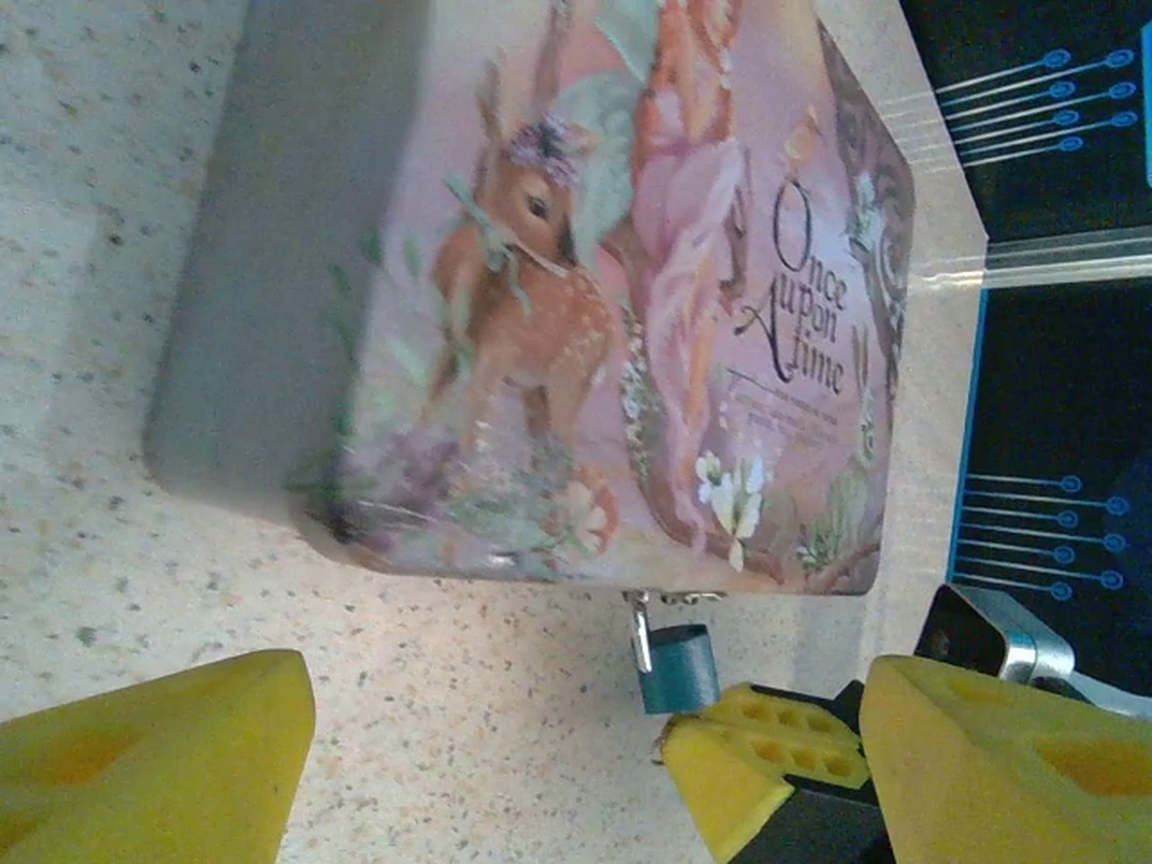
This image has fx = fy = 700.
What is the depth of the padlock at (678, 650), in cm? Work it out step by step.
Physical span ≈ 2.6 cm
Opposite edges: (636, 657), (712, 645)
Apparent span = √((712 - 636)² + (657 - 645)²) = 77 px
Distance from the camera = focal length × physical span / apparent span = 700 × 2.6 / 77 = 23.6 cm
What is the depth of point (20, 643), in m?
0.142
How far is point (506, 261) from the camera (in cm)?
12.3
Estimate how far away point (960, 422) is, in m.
0.716
